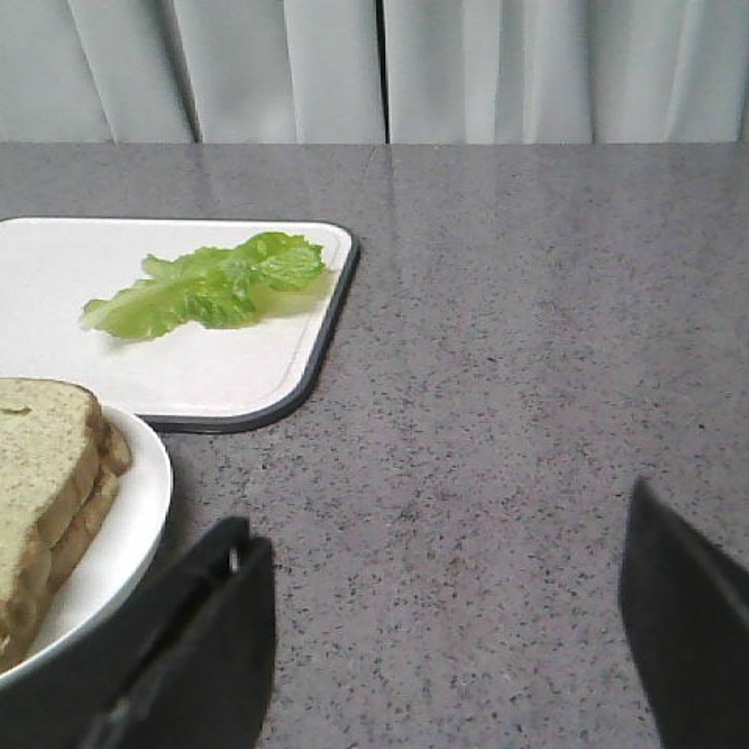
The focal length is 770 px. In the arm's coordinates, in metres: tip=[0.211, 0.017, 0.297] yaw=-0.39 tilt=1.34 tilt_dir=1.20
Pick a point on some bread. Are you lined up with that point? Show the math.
Bread: at (28, 456)
Where the gripper would land if lowered vertically: below the picture
Offset right in the picture ≈ -0.193 m
Offset up in the picture ≈ 0.185 m
Picture right, in the arm's axes = (cos(yaw), sin(yaw)) = (cos(-0.39), sin(-0.39)) = (0.925, -0.380)
Picture up, in the arm's axes = (-sin(yaw), cos(yaw)) = (0.380, 0.925)
Move = offset right · picture right + offset up · picture up = -0.193 · (0.925, -0.380) + 0.185 · (0.380, 0.925) = (-0.108, 0.244) m
Target = tip + move = (0.211, 0.017) + (-0.108, 0.244) = (0.103, 0.261) m
Length of the move = √((-0.108)² + 0.244²) = 0.267 m
Lined up (within 0.02 m)? 0.267 ≥ 0.02, so no
